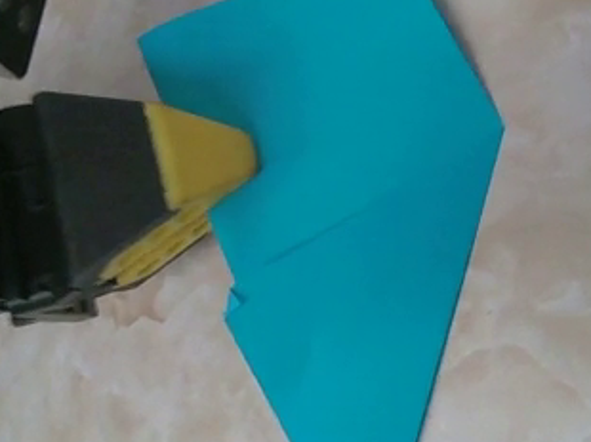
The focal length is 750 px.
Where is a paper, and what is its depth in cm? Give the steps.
Position in the image: (336, 63)
Edges: (229, 324), (485, 193)
Apparent size = sqrt((485 - 229)^2 + (324 - 193)^2) = 288 px
True size ≈ 9.0 cm
Depth = focal length * true size / apparent size = 750 * 9.0 / 288 = 23.4 cm
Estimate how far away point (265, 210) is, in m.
0.241
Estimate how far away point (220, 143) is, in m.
0.237
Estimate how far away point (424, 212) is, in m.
0.223
